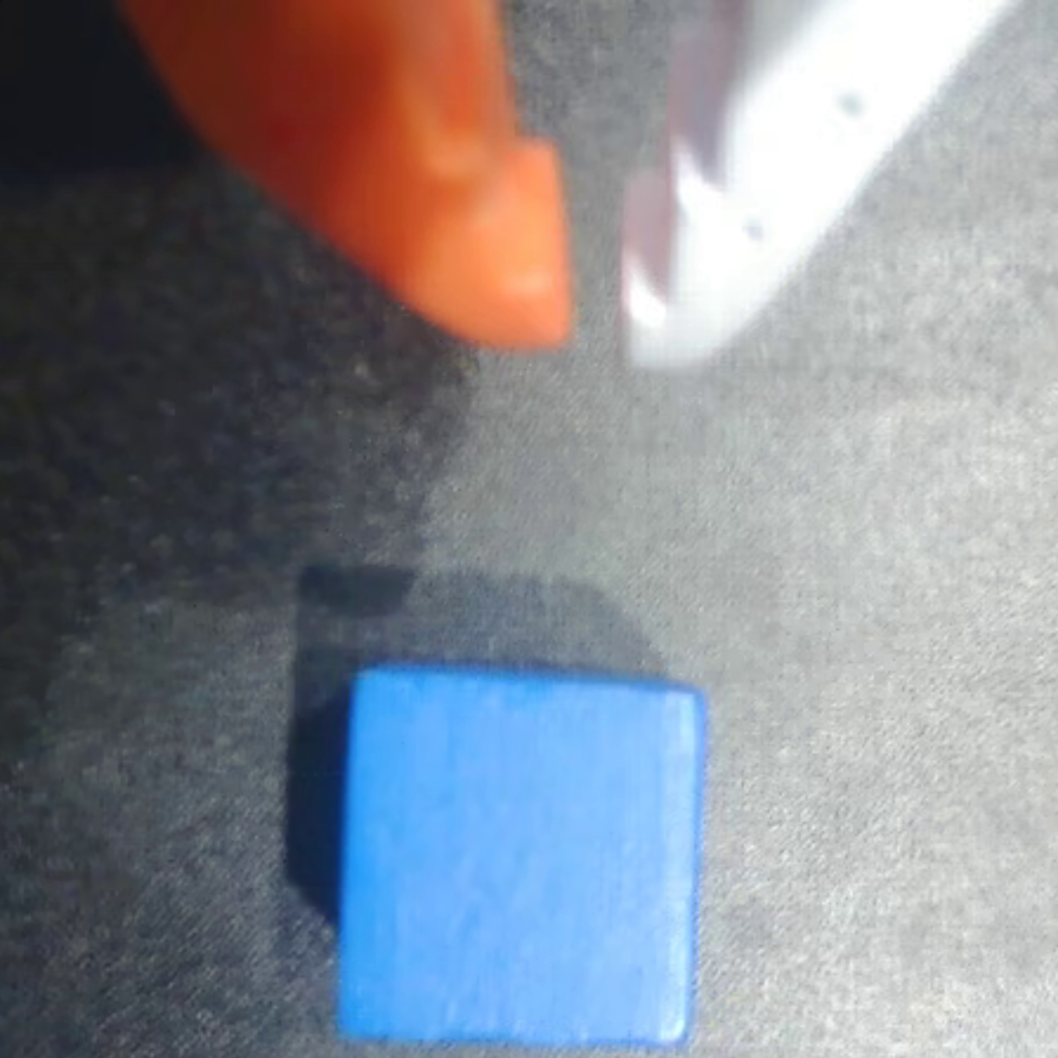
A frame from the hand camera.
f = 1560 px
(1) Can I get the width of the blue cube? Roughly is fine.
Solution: 0.03 m
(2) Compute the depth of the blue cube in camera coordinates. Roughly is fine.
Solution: 0.13 m
